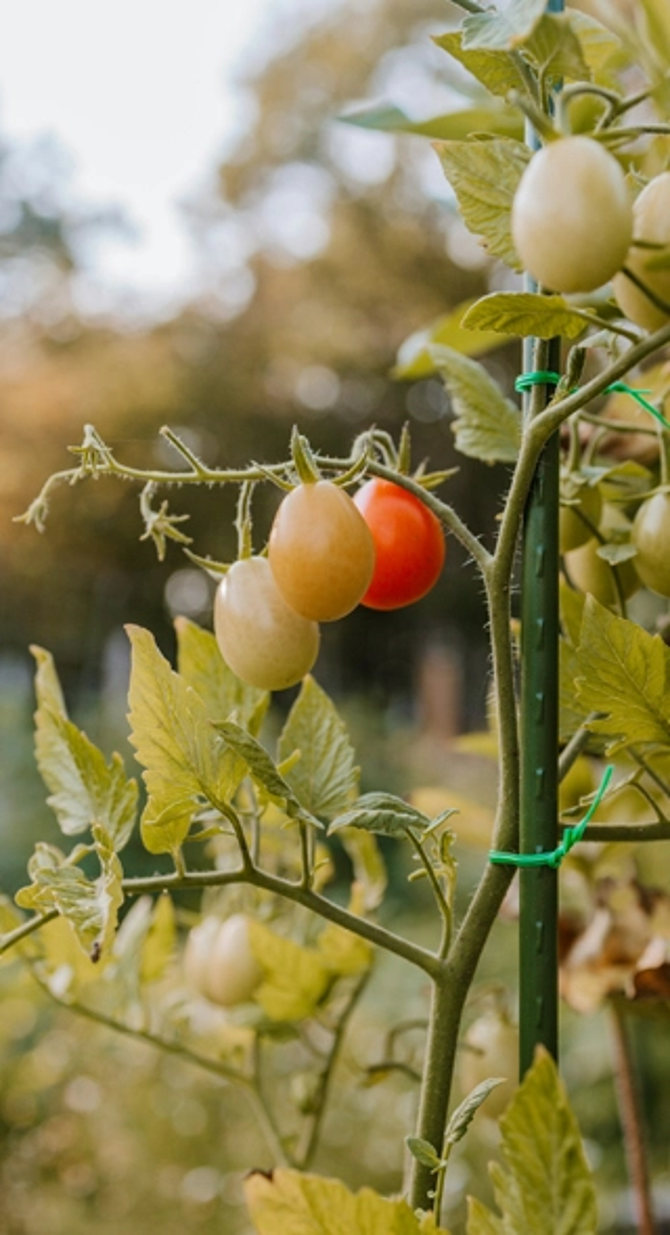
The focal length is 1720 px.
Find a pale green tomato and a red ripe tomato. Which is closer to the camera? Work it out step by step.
Pale green tomato: at (572, 216), depth ≈ 39.0 cm
Red ripe tomato: at (400, 545), depth ≈ 50.8 cm
Depths: 39.0 < 50.8
Closer: pale green tomato
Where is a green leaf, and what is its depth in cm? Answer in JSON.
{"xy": [174, 746], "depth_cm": 46.7}
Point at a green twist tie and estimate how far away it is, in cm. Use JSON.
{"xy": [566, 840], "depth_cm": 48.1}
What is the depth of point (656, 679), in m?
0.474
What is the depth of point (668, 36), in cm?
47.9
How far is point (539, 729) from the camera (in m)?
0.481
